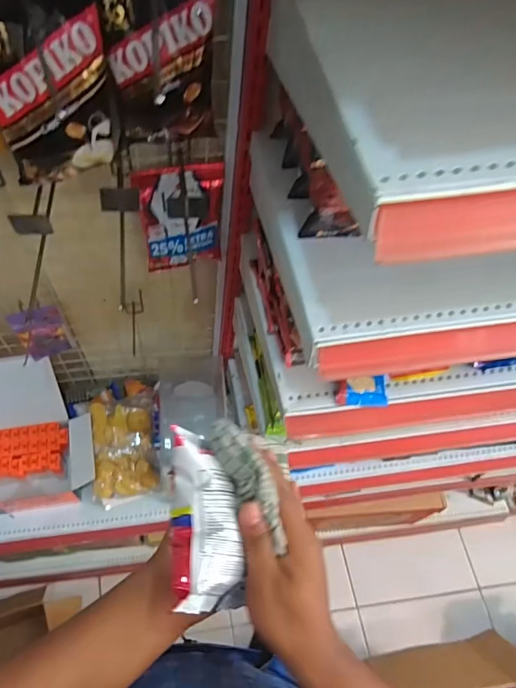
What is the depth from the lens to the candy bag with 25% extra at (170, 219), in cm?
75.2
